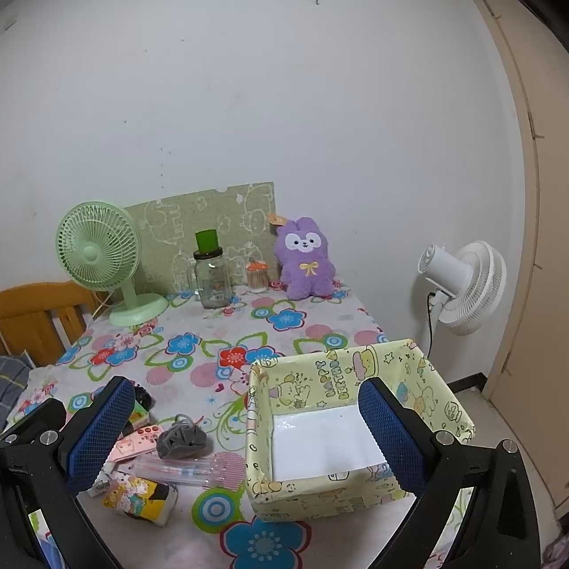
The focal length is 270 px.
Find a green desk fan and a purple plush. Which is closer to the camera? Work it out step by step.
Green desk fan: pixel (103, 260), depth: about 52.8 cm
Purple plush: pixel (306, 260), depth: about 62.9 cm
Comparison: 52.8 < 62.9
Closer to the camera: green desk fan
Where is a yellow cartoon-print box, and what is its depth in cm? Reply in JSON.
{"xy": [358, 430], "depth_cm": 27.8}
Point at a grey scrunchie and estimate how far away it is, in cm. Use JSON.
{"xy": [183, 441], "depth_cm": 26.4}
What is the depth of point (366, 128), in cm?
59.2
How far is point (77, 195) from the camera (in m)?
0.669
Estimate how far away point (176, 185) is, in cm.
67.4
